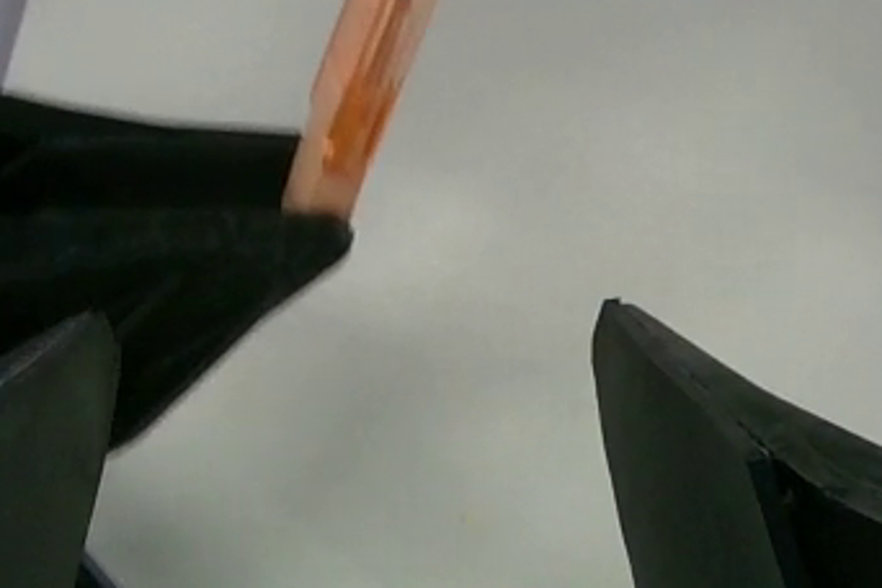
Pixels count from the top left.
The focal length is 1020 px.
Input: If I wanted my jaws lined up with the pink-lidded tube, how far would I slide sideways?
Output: right: 0.2 inches
